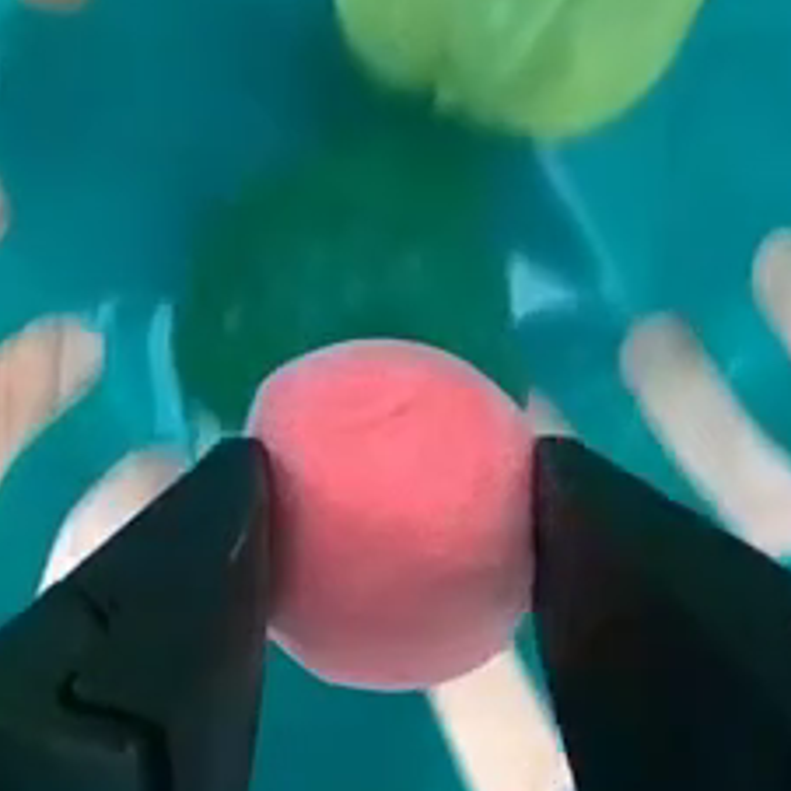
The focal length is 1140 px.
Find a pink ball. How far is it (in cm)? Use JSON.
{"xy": [390, 512], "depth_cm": 9.9}
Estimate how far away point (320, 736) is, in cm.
16.8
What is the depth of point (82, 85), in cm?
17.0
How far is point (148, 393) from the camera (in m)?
0.18
